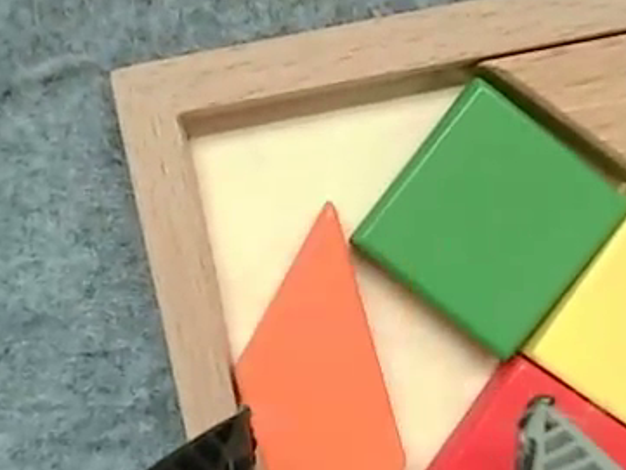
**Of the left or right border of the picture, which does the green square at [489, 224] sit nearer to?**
right

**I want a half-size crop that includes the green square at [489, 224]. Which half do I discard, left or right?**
left

